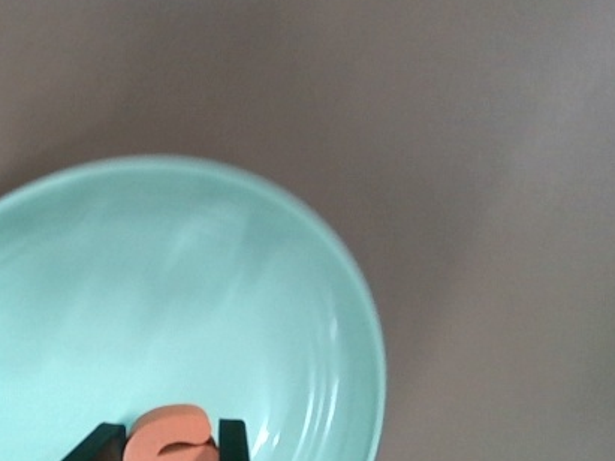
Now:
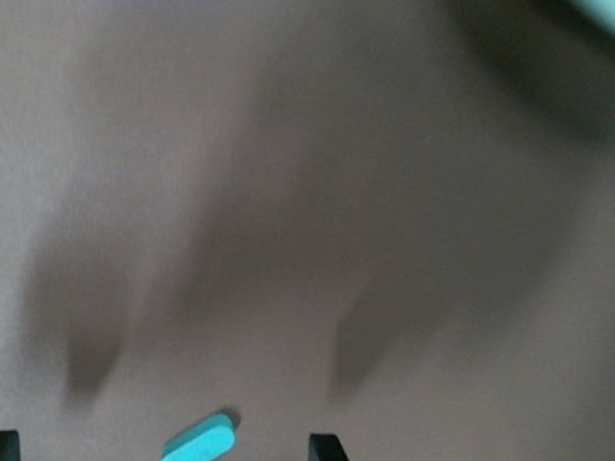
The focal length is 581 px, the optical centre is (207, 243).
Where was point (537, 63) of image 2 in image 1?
out of view
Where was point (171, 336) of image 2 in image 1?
out of view
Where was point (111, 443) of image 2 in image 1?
out of view
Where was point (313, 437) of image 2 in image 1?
on the gripper
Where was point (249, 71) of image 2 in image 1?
out of view
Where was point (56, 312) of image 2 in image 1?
out of view
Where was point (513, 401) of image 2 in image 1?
out of view
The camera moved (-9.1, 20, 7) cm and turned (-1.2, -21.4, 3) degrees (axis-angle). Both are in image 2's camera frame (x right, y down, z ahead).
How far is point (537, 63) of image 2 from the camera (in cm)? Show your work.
In image 1: out of view, so can't triangulate
Estimated depth ≈ 16.5 cm
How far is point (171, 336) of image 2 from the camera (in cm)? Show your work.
In image 1: out of view, so can't triangulate
Estimated depth ≈ 17.9 cm
